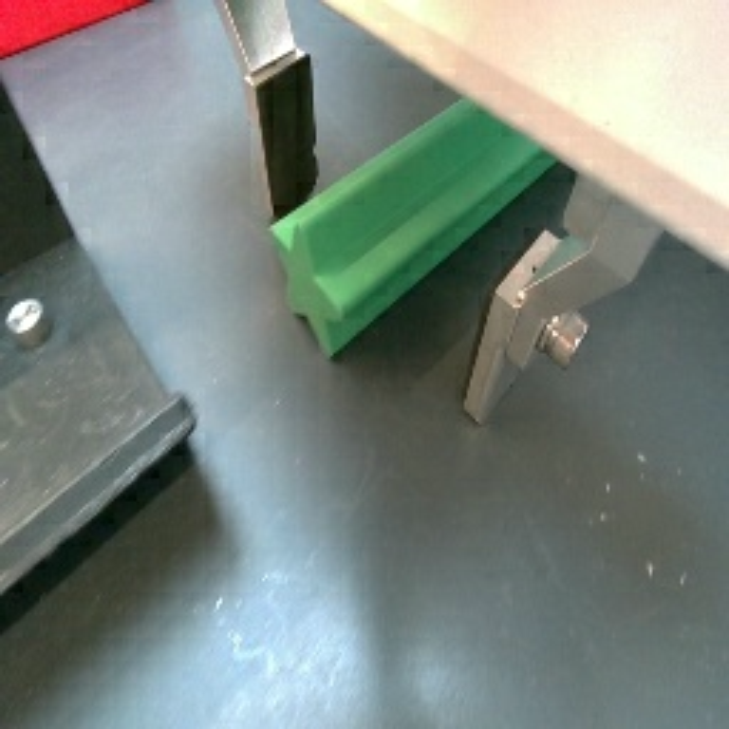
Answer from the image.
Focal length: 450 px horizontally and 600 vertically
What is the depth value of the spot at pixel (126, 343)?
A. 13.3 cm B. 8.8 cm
A
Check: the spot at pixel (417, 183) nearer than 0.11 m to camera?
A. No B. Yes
A
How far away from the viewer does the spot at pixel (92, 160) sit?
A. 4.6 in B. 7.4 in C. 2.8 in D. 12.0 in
B
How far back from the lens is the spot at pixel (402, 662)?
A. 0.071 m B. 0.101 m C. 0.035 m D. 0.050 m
B
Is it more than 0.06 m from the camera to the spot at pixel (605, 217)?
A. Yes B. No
A
